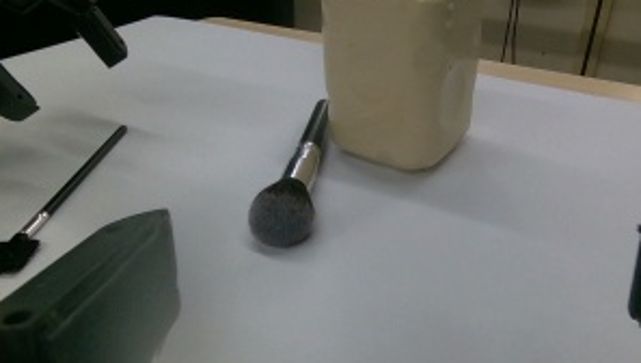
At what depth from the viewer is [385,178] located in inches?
11.78

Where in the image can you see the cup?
[400, 65]

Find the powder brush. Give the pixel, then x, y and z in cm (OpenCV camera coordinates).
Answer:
[292, 189], at (-1.4, 0.4, 25.0)

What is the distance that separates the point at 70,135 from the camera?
0.383m

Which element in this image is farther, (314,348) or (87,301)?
(314,348)

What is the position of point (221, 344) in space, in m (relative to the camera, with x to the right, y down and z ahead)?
(-0.042, 0.069, 0.200)

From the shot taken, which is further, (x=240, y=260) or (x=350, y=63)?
(x=350, y=63)

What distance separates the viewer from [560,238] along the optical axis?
0.779ft

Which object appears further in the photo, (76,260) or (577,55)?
(577,55)

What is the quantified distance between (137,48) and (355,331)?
0.485m

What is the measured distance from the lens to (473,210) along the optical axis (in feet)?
0.864

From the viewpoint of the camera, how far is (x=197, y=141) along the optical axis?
0.359 meters

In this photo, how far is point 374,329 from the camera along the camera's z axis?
0.656 feet

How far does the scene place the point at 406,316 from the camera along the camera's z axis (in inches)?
8.04

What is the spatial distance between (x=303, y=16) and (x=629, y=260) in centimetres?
176.2

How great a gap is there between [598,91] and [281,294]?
1.267ft

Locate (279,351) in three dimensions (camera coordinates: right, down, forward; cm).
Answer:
(-1.7, 7.0, 19.5)

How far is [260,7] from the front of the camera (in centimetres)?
137.4

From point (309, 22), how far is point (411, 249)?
67.66 inches
